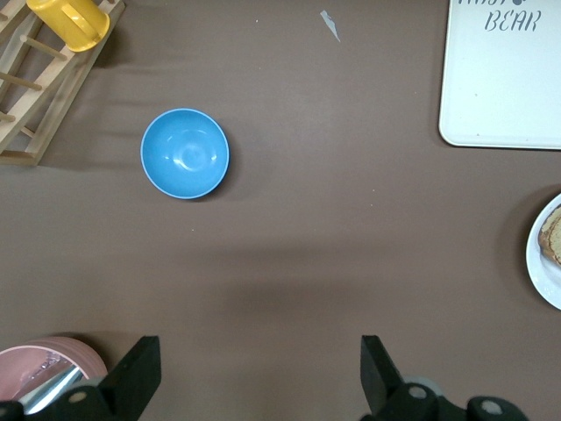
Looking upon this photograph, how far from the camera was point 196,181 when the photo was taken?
54.7 cm

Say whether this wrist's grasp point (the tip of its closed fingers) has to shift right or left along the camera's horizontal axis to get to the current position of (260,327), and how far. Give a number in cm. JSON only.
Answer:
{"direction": "left", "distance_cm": 2.9}

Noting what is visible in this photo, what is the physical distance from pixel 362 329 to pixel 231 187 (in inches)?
13.00

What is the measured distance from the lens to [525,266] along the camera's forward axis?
566 millimetres

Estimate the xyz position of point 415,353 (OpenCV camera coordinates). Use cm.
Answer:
(23.1, 24.1, 58.8)

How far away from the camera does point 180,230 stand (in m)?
0.574

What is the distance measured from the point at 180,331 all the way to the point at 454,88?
611 mm

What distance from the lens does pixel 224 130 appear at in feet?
1.814

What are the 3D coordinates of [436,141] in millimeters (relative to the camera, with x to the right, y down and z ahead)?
(249, -118, 547)

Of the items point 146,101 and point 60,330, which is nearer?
point 146,101

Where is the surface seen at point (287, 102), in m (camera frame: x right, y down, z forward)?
(0.006, -0.180, 0.545)

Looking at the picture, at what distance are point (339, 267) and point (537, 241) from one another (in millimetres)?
313

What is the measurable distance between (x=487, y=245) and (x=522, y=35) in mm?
333

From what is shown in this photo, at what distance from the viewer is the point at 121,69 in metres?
0.546

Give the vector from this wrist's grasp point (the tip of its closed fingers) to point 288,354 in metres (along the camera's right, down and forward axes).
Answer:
(0.020, 0.184, 0.430)

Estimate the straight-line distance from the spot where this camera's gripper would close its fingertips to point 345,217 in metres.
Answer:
0.420

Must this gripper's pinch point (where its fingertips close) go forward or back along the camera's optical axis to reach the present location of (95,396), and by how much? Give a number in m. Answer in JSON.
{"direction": "back", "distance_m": 0.060}

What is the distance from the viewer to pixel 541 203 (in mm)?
553

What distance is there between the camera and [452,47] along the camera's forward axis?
0.530 metres

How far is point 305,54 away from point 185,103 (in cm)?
20.8

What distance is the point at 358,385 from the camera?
59.7cm

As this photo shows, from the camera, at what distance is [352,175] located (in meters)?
0.556

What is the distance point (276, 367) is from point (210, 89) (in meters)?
0.487

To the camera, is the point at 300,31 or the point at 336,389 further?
the point at 336,389
